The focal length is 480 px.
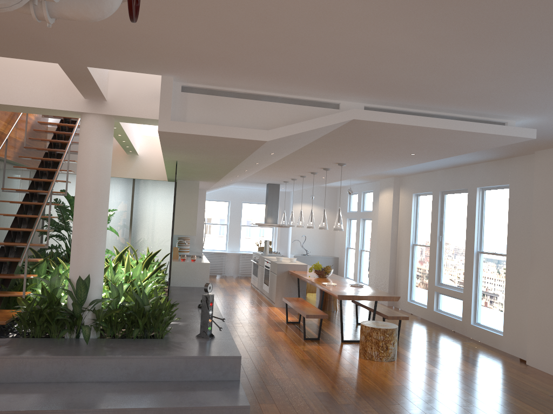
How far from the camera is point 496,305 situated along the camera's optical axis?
6.98 m

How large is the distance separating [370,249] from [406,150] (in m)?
6.08

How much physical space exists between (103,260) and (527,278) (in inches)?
207

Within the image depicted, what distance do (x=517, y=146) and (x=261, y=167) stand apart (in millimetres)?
3771

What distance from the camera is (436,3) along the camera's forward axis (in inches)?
91.2

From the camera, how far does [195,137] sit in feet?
13.0

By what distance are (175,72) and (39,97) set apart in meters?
1.78

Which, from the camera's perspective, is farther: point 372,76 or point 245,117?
point 245,117

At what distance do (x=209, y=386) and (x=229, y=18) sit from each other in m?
3.02

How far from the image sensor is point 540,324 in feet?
19.2

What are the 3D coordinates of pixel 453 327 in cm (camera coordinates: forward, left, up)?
(784, -290, -197)

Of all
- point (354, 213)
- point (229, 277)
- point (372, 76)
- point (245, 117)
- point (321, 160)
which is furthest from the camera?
point (229, 277)

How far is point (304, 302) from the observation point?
7.44 metres

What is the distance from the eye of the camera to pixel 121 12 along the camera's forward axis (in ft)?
8.62

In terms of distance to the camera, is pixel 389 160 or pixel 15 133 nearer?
pixel 389 160

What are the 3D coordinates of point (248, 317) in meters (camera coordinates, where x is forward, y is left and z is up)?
(7.98, 0.46, -1.84)

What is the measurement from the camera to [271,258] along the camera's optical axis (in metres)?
10.2

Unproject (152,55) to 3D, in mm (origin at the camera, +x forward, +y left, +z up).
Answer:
(3312, 857, 1048)

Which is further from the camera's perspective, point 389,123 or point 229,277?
point 229,277

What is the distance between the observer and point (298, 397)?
4.42m

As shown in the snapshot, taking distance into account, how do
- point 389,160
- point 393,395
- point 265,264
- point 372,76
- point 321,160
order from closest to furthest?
1. point 372,76
2. point 393,395
3. point 389,160
4. point 321,160
5. point 265,264

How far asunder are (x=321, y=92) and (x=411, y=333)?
483 centimetres

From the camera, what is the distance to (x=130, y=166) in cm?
891
